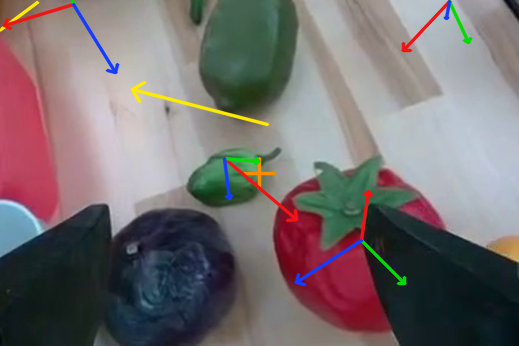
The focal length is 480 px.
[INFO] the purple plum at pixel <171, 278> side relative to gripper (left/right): left
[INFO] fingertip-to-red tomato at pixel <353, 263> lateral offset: 48 millimetres right
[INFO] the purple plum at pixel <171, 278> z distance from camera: 192 millimetres
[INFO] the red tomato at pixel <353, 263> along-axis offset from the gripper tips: 54 millimetres
